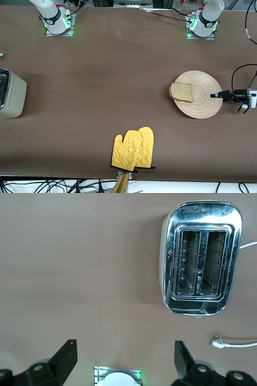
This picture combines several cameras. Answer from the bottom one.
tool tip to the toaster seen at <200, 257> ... 26 cm
